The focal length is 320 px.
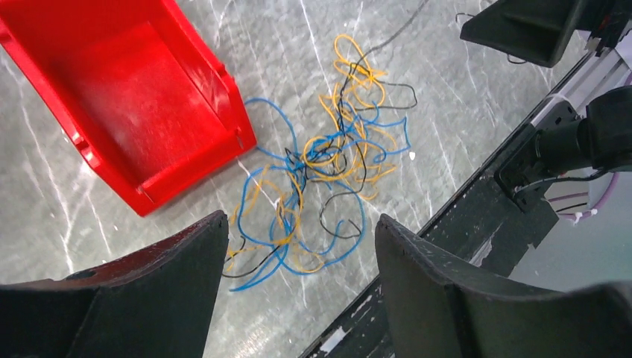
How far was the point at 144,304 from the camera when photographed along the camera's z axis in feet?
0.25

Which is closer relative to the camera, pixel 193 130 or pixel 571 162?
pixel 193 130

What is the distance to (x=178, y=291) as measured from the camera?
9.4 cm

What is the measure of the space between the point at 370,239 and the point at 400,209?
0.05 metres

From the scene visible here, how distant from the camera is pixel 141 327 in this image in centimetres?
7.4

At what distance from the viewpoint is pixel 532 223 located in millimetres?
428

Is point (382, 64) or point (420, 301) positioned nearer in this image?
point (420, 301)

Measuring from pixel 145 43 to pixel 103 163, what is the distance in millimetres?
159

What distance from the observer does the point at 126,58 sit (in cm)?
31.1

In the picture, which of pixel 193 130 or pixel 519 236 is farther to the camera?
pixel 519 236

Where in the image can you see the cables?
(328,171)

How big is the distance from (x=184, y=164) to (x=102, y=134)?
0.09 metres

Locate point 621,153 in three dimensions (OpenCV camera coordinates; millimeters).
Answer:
(327, -30, 340)

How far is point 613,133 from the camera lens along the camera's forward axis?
1.120 ft

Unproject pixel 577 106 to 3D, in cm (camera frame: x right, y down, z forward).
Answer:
(41.7, -11.9, 50.6)

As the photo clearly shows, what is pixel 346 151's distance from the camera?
14.51 inches

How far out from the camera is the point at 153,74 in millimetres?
317

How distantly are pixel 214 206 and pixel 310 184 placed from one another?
0.10m
